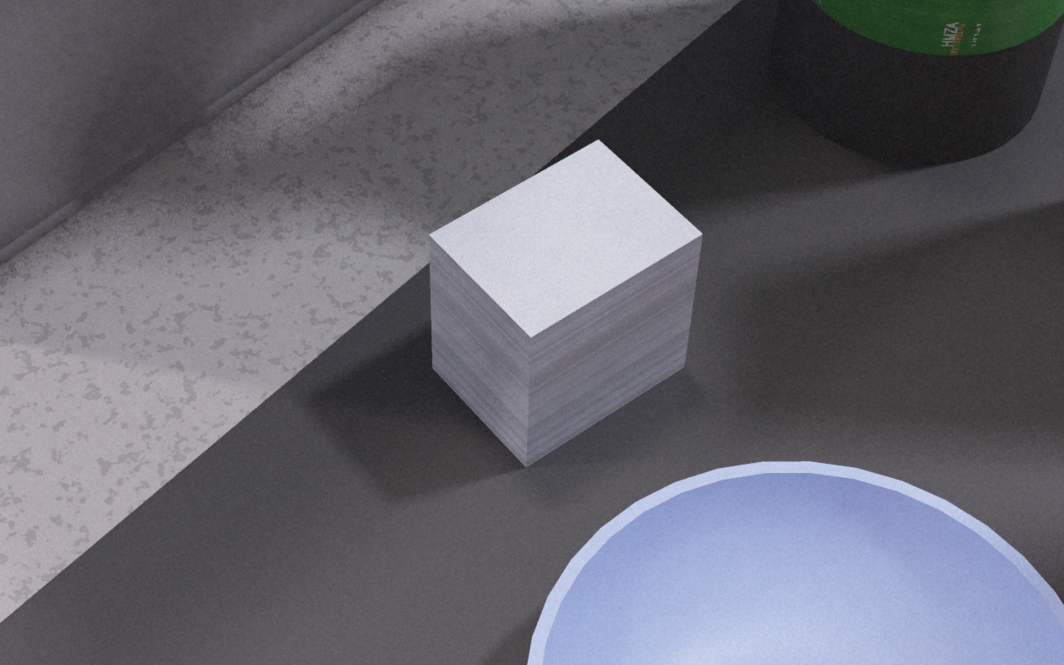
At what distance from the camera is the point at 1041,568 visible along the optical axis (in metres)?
0.45

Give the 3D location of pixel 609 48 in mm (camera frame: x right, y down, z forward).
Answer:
(22, -80, 554)

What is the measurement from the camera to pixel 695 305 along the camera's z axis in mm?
497

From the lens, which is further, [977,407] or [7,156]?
[977,407]

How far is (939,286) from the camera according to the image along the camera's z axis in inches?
19.78

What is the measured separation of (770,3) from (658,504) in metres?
0.20

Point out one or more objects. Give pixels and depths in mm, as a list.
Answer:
- block [562, 300]: 433 mm

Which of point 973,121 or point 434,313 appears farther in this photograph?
point 973,121

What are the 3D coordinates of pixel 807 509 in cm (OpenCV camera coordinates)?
(6.0, 3.9, 43.2)

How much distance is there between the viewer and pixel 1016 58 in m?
0.51

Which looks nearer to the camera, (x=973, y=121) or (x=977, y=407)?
(x=977, y=407)

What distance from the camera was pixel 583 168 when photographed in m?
0.46

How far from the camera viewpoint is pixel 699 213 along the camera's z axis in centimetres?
51.6

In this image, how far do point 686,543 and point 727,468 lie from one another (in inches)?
0.74

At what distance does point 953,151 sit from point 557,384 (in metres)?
0.15

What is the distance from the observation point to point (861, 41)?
0.50 meters

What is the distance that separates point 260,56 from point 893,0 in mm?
166

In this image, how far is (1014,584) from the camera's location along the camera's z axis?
415 millimetres
